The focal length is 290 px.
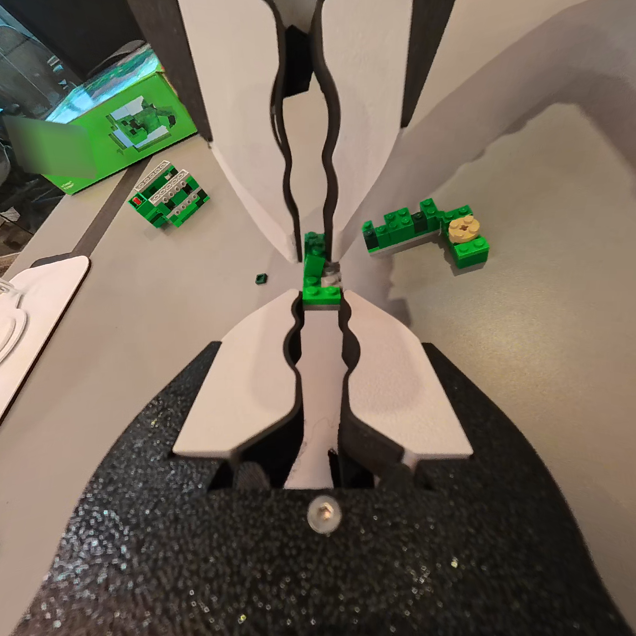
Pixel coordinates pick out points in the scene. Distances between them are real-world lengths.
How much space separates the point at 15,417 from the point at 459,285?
37.4 cm

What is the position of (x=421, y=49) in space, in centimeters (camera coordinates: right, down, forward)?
(3.1, -8.2, 8.5)

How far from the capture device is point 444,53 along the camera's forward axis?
0.283m

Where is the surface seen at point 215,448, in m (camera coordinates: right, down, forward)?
(-0.023, 0.029, 0.064)

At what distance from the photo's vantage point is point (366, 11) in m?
0.080

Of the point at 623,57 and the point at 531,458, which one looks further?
the point at 623,57

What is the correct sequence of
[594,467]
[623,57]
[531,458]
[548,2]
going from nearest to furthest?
1. [531,458]
2. [594,467]
3. [623,57]
4. [548,2]

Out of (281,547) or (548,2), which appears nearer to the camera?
(281,547)

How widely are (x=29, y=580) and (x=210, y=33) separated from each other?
0.968ft

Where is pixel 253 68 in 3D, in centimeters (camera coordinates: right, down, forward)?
(-1.9, -7.6, 8.6)

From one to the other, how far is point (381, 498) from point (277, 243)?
100 mm

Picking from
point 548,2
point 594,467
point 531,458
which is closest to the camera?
point 531,458

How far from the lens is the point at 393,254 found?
0.193m

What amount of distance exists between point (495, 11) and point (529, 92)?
15.5 centimetres

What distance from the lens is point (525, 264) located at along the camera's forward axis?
158 millimetres

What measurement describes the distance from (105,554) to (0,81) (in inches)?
153.55

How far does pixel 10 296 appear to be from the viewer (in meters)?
0.361

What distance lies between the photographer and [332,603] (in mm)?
41

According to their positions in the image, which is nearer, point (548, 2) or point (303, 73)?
point (303, 73)

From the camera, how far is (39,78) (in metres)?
2.457

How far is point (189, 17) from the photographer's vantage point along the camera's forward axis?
79 millimetres

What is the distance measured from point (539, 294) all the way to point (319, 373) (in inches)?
4.93

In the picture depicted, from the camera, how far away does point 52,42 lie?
89.4 cm
